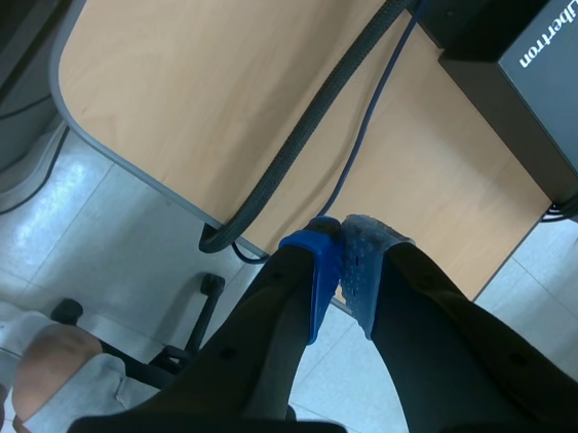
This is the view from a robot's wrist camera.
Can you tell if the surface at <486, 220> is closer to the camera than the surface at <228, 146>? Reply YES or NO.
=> NO
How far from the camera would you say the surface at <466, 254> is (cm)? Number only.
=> 43.5
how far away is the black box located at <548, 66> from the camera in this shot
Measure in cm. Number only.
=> 28.9
